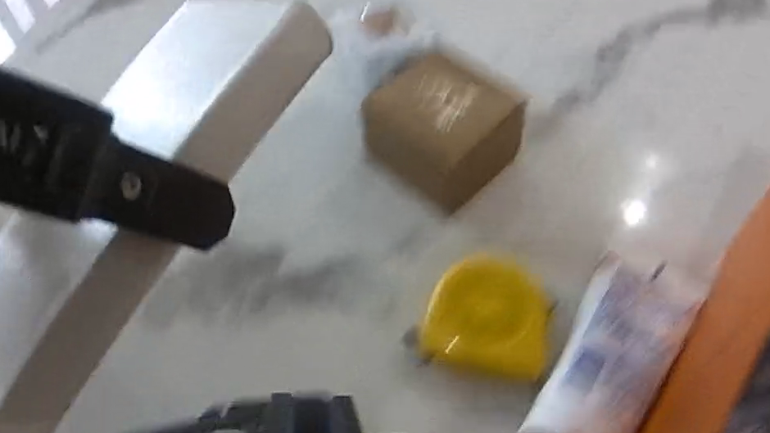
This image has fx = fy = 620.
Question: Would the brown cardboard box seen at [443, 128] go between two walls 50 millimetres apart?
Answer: No

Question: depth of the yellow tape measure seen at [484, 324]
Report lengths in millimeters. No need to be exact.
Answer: I'd estimate 248 millimetres.

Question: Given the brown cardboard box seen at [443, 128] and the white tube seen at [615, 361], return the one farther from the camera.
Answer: It would be the brown cardboard box.

